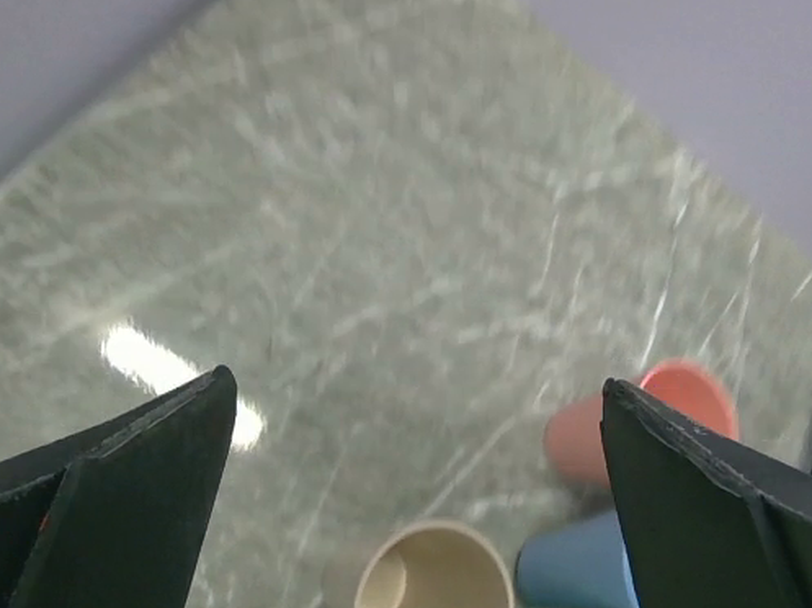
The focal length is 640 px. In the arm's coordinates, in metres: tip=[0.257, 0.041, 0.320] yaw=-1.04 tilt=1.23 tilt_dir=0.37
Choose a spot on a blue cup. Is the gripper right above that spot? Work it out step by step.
Blue cup: pixel (572, 569)
Going straight down, the gripper lands at: (241, 470)
Offset right in the picture ≈ 0.200 m
Offset up in the picture ≈ -0.060 m
Picture right, in the arm's axes = (cos(yaw), sin(yaw)) = (cos(-1.04), sin(-1.04)) = (0.506, -0.862)
Picture up, in the arm's axes = (-sin(yaw), cos(yaw)) = (0.862, 0.506)
Move = offset right × picture right + offset up × picture up = 0.200 × (0.506, -0.862) + (-0.060) × (0.862, 0.506) = (0.049, -0.203) m
Target = tip + move = (0.257, 0.041) + (0.049, -0.203) = (0.306, -0.162) m
Distance to move = √(0.049² + (-0.203)²) = 0.209 m
Lined up (within 0.02 m)? 0.209 ≥ 0.02, so no
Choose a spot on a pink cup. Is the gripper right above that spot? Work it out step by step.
Pink cup: pixel (678, 381)
Going straight down, the gripper lands at: (241, 470)
Offset right in the picture ≈ 0.267 m
Offset up in the picture ≈ 0.061 m
Picture right, in the arm's axes = (cos(yaw), sin(yaw)) = (cos(-1.04), sin(-1.04)) = (0.506, -0.862)
Picture up, in the arm's axes = (-sin(yaw), cos(yaw)) = (0.862, 0.506)
Move = offset right × picture right + offset up × picture up = 0.267 × (0.506, -0.862) + 0.061 × (0.862, 0.506) = (0.188, -0.199) m
Target = tip + move = (0.257, 0.041) + (0.188, -0.199) = (0.445, -0.158) m
Distance to move = √(0.188² + (-0.199)²) = 0.274 m
Lined up (within 0.02 m)? 0.274 ≥ 0.02, so no
